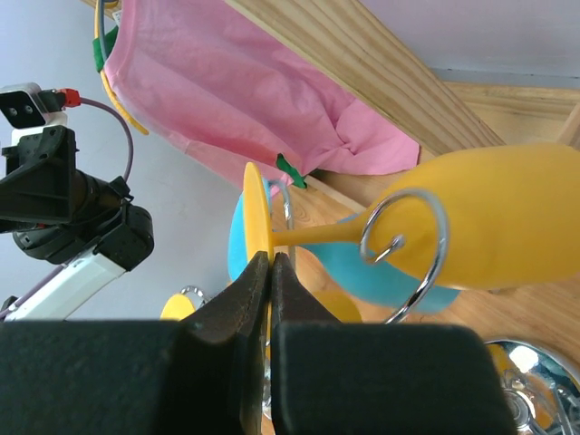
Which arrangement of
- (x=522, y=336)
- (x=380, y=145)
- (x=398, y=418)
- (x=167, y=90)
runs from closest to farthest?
(x=398, y=418)
(x=522, y=336)
(x=167, y=90)
(x=380, y=145)

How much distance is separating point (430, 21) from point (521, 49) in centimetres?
12.5

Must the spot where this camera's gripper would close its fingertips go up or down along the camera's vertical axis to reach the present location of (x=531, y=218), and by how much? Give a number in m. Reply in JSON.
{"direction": "up", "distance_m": 0.018}

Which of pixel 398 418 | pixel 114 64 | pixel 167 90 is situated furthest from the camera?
pixel 167 90

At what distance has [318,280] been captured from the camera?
0.672m

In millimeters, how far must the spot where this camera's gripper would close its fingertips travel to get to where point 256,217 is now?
23

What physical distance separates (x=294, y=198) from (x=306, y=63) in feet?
0.979

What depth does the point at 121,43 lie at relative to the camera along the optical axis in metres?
0.486

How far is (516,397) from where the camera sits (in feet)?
1.149

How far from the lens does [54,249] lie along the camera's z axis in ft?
1.435

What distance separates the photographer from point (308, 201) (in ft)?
2.571

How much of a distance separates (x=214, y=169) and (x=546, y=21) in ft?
1.520

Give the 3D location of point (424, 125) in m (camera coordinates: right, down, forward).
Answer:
(0.113, -0.074, 0.289)

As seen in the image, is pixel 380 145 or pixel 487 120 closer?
pixel 487 120

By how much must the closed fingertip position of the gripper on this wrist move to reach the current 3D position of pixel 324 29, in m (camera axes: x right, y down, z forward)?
(0.030, -0.138, 0.075)

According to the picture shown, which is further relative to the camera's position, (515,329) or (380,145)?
(380,145)

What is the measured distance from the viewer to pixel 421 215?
132mm

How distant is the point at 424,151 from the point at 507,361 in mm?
320

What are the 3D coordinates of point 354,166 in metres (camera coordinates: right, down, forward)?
(0.128, -0.093, 0.670)

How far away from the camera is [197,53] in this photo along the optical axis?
1.826 feet

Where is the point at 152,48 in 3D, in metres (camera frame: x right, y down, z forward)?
(-0.197, -0.244, 0.512)

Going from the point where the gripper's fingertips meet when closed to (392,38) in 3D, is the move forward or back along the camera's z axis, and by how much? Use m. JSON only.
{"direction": "forward", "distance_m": 0.097}

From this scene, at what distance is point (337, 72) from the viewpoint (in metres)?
0.240

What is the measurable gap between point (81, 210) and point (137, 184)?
441 mm

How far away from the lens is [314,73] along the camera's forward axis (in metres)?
0.678

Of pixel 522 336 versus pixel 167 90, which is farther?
pixel 167 90

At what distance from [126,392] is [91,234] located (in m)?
0.492
